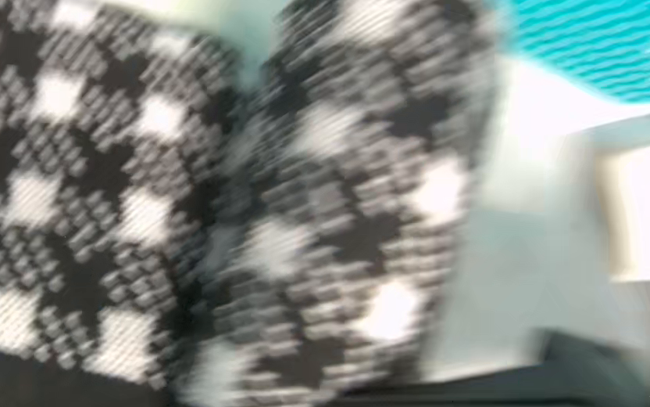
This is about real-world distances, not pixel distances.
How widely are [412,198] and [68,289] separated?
0.12 m

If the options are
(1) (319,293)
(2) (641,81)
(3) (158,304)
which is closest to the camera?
(1) (319,293)

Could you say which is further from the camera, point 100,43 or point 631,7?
point 631,7

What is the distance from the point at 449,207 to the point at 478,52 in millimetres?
45

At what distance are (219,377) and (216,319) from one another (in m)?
0.02

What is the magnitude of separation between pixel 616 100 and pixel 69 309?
14.19 inches

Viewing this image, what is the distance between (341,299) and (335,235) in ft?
0.06

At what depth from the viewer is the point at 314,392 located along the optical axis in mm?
166

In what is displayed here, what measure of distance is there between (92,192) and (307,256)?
0.295 feet

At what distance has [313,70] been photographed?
0.574 ft

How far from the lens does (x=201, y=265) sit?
0.21 m

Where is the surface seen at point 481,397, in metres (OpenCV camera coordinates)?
(0.040, 0.050, 0.168)

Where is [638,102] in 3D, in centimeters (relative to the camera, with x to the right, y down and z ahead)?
(18.5, -6.1, 39.0)

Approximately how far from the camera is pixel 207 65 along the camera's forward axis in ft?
0.76

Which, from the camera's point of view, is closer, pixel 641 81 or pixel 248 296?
pixel 248 296

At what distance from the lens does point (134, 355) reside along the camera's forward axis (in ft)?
0.64

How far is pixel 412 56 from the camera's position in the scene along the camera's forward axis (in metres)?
0.17

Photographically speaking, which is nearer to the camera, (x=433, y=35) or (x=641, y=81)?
(x=433, y=35)

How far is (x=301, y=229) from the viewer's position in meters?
0.17

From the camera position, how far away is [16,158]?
17.7 centimetres

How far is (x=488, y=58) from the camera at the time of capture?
0.18m

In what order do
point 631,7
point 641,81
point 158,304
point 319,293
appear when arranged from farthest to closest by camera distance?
point 641,81
point 631,7
point 158,304
point 319,293

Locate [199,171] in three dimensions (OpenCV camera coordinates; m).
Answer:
(-0.055, -0.012, 0.220)
